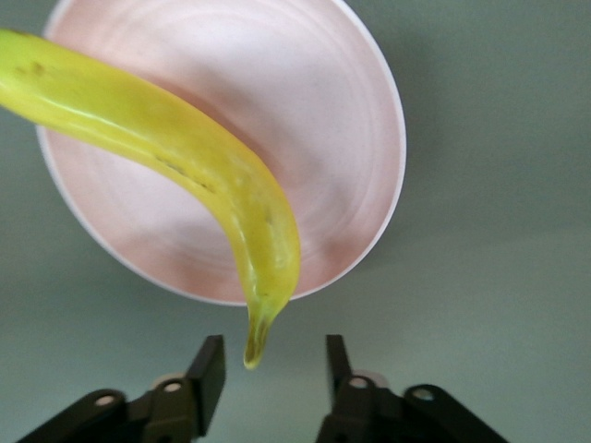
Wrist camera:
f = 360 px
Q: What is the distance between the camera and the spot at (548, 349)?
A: 0.262 meters
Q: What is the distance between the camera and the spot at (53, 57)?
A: 0.152 meters
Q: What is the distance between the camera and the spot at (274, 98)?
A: 0.192 meters
